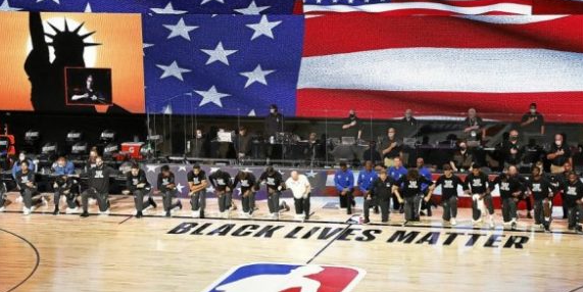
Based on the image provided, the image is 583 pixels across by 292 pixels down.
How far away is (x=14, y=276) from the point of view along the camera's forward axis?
24.3m

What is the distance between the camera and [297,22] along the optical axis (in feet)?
113

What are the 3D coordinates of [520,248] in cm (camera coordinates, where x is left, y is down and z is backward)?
(-559, 251, -2654)

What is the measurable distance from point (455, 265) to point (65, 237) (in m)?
10.3

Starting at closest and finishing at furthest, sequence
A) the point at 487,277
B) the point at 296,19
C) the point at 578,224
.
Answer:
the point at 487,277, the point at 578,224, the point at 296,19

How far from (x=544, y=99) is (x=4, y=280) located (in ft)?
55.8

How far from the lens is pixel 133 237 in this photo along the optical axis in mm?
28421

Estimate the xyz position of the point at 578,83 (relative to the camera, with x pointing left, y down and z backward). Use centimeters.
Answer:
(-862, -189, -3255)

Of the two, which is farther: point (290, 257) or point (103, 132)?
point (103, 132)

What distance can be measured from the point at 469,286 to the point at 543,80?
456 inches

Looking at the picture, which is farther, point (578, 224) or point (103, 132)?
point (103, 132)

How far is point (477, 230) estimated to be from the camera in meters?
28.7

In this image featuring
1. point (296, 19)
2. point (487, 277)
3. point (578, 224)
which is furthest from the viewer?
point (296, 19)

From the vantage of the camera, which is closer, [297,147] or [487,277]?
[487,277]

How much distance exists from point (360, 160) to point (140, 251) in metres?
8.27

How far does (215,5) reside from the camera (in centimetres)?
3506

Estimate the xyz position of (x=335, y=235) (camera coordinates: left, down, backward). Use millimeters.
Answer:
(-1145, 2330, -28348)

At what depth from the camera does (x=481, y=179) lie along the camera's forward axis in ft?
97.1

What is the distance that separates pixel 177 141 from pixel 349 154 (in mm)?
5535

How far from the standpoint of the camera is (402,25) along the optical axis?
111 feet

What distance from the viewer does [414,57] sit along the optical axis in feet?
110

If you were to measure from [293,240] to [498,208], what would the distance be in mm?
7117

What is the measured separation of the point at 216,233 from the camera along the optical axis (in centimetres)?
2879
